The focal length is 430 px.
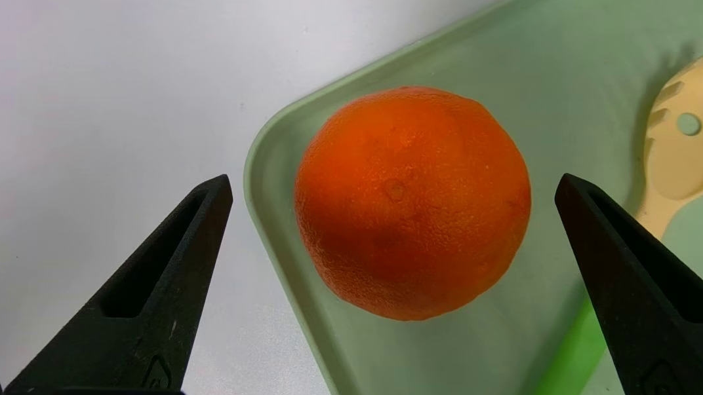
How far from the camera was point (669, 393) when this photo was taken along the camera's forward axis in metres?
0.071

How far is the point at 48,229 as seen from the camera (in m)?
0.197

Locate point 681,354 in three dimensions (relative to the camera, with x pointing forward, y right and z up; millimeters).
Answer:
(68, 54, -26)

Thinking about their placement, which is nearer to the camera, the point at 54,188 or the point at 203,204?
the point at 203,204

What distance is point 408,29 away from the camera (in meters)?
0.190

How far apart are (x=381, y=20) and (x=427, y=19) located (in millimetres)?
20

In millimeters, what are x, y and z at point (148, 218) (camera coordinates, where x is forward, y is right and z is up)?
(192, -92, -10)

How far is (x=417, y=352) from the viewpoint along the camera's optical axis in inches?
6.78

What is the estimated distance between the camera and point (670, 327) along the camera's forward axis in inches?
2.78

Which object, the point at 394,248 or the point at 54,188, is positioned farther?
the point at 54,188

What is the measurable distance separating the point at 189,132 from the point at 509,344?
16.5 centimetres

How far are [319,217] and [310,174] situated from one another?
13 mm

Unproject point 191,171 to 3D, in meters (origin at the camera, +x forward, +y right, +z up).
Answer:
(0.193, -0.072, 0.012)

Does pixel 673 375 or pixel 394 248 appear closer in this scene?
pixel 673 375

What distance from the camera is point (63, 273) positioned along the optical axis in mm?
193

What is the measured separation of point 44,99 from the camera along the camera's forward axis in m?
0.204

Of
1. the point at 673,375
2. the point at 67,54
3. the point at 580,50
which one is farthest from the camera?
the point at 67,54

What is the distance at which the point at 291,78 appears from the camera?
7.59 inches

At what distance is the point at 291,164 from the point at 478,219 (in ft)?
0.326

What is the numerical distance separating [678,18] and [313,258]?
0.596 feet

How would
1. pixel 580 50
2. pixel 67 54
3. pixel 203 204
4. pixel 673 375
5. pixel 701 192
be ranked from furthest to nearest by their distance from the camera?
pixel 67 54 > pixel 580 50 > pixel 701 192 > pixel 203 204 > pixel 673 375

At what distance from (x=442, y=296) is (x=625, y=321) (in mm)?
43

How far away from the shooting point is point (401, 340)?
0.173m
